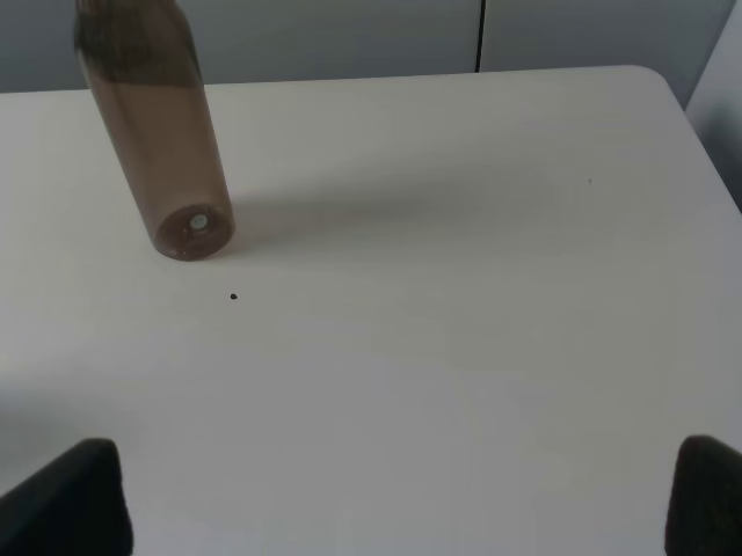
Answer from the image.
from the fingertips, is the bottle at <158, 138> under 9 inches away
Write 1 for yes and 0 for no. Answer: 0
